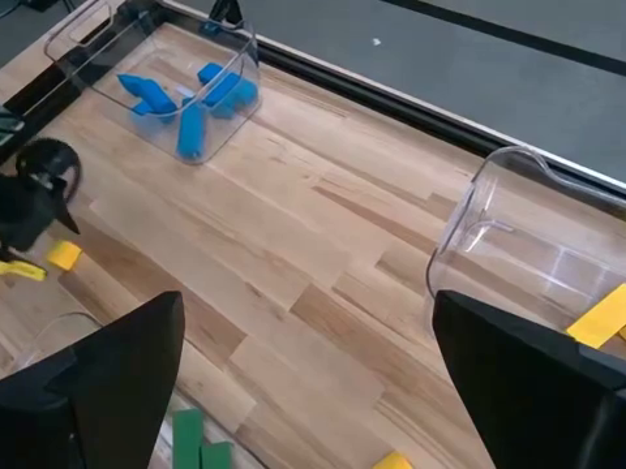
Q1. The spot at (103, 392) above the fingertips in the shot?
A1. no

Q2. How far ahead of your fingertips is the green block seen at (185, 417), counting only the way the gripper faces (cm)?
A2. 21.5

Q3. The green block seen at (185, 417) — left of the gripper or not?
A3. yes

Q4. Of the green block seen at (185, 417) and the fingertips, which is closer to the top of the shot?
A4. the fingertips

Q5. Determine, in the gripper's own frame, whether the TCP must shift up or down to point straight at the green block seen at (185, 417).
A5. down

